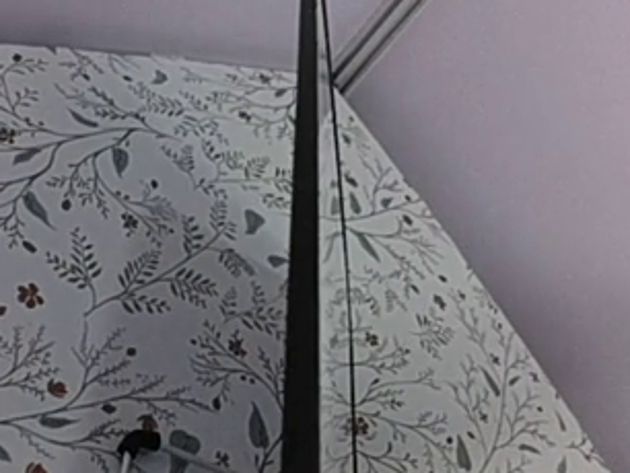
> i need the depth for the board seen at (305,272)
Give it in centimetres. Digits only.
13
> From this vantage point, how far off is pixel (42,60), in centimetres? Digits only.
52
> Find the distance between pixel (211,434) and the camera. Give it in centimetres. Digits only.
40
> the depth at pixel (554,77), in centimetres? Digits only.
72
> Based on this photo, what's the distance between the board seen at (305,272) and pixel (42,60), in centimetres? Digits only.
47
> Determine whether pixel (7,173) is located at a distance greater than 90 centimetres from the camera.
No.
